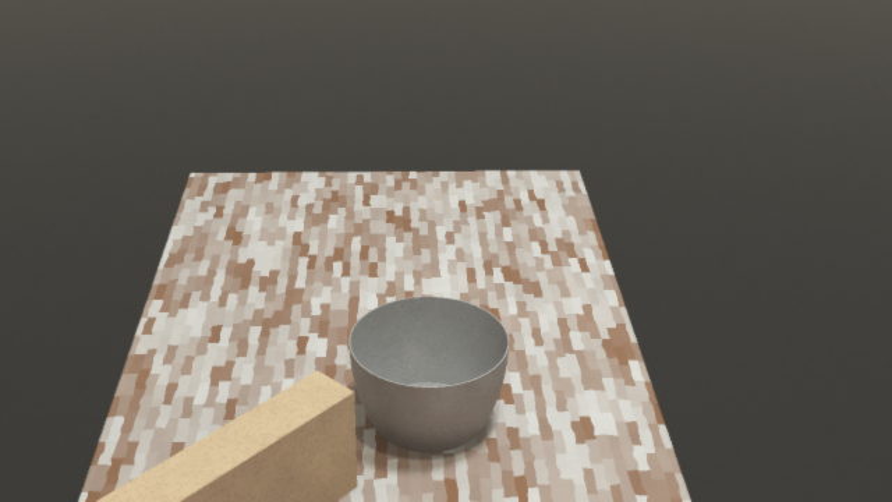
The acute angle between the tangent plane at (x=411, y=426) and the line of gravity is 14 degrees.
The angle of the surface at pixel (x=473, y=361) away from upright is 17 degrees.
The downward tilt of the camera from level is 30 degrees.
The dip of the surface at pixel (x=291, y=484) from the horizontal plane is 90 degrees.
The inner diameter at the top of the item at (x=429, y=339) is 0.137 meters.
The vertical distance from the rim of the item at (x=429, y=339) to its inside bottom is 0.083 meters.
